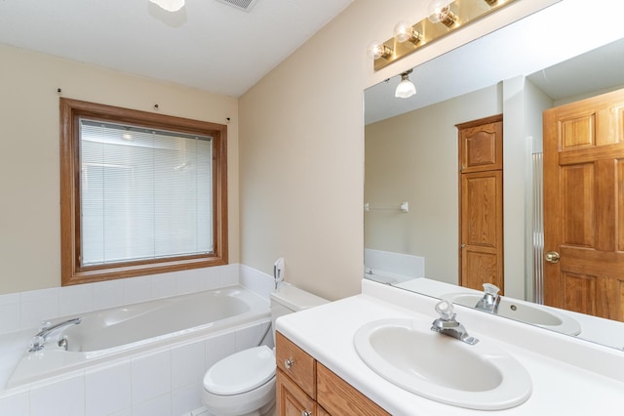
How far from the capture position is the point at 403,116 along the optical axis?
4.38 feet

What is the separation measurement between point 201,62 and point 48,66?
109 cm

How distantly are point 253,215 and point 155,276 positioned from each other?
1007 mm

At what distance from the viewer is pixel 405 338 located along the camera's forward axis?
1.03 metres

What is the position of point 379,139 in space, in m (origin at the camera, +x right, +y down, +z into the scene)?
(0.35, -0.35, 1.40)

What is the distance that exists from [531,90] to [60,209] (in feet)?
9.52

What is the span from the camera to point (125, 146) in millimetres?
2414

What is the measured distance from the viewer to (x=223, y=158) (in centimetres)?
280

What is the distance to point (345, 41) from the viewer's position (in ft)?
5.11

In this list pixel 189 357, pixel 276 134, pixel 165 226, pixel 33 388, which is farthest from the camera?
pixel 165 226

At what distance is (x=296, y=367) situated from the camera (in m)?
1.00

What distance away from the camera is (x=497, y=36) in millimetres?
980

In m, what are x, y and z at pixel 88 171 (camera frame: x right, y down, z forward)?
(-1.85, -0.30, 2.26)

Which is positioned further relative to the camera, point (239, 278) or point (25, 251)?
point (239, 278)

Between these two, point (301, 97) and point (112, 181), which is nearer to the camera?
point (301, 97)

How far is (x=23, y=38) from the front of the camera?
5.92ft

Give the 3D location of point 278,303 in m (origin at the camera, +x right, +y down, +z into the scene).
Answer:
(-0.22, 0.63, 1.80)

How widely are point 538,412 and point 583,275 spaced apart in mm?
467

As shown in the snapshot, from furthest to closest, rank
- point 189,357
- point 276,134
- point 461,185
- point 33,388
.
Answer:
point 276,134
point 189,357
point 33,388
point 461,185

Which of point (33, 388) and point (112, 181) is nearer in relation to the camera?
point (33, 388)

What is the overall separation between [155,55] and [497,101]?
2.22m

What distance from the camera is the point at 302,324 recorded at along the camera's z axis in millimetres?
1062

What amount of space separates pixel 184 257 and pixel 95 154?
116 centimetres
